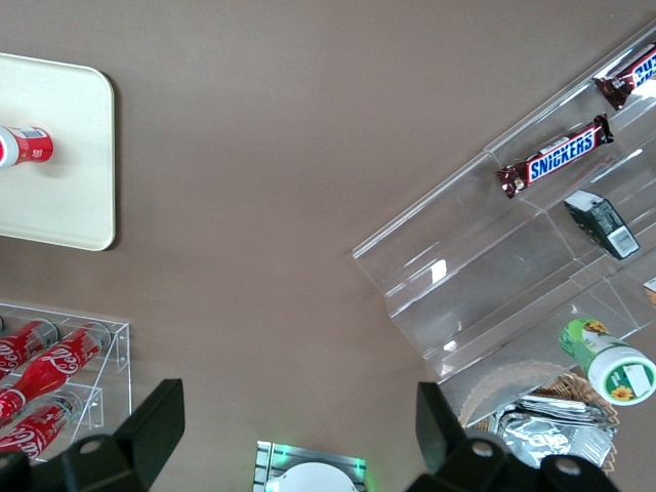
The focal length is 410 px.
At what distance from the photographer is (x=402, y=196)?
1.844 feet

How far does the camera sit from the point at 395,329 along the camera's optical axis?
62.4 centimetres

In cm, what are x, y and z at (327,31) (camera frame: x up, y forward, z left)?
(26.1, 50.3, 0.8)

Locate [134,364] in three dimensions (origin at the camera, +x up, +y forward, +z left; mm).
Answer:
(-201, 675, 329)

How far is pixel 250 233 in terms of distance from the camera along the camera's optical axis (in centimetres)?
58.9

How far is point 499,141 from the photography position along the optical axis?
20.88 inches

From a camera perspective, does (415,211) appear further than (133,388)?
No

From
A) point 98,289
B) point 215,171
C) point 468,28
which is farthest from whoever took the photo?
point 98,289

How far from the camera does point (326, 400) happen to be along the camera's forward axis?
2.200ft

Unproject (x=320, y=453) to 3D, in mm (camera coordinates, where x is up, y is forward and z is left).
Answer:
(-365, 707, 24)

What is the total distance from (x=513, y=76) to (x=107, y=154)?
1.793 ft

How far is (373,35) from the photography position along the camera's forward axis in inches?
19.77

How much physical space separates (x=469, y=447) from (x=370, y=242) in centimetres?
48.5

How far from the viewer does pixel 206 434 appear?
71.2 centimetres

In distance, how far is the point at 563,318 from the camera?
57.8cm

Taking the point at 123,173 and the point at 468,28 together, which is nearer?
the point at 468,28

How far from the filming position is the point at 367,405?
0.669 metres

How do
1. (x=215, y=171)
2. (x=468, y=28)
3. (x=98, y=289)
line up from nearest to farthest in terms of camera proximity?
(x=468, y=28), (x=215, y=171), (x=98, y=289)

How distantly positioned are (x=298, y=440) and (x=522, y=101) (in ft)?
2.054

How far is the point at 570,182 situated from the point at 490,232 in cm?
11.5

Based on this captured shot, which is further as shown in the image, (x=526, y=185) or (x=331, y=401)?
(x=331, y=401)

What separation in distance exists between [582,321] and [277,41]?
0.503m

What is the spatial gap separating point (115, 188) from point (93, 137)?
7.1cm
